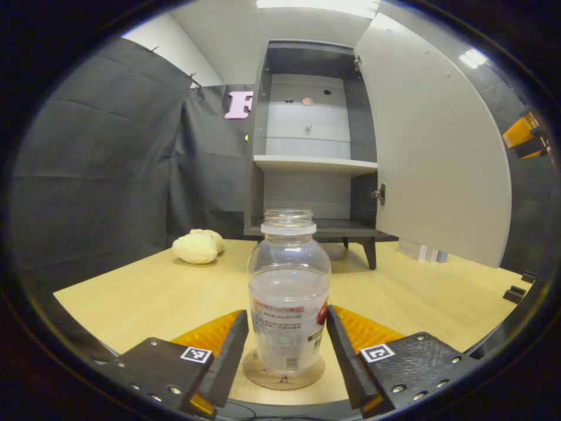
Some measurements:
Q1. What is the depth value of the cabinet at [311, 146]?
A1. 75.2 centimeters

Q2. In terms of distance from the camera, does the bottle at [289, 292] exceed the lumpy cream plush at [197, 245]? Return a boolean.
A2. False

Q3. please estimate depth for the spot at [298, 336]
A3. 10.7 centimeters

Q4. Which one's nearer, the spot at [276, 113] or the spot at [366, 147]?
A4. The spot at [366, 147]

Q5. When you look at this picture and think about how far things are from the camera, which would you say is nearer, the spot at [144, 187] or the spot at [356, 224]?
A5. The spot at [356, 224]

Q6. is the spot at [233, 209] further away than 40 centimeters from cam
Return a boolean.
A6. True

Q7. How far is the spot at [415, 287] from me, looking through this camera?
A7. 37.4 centimeters

